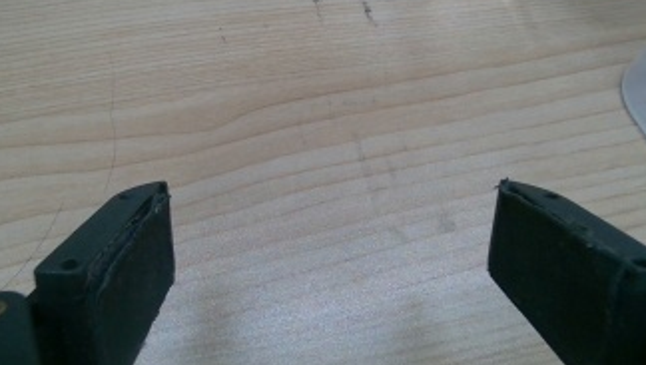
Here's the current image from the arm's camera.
closer to camera: the spot at [433, 70] or the spot at [335, 170]? Answer: The spot at [335, 170] is nearer.
Could you estimate how far the spot at [118, 108] is from the camera (centimeters)? Answer: 16.2 cm or so.
I need to know which of the spot at [341, 320] and the spot at [459, 176] is farther from the camera. Answer: The spot at [459, 176] is the farther one.
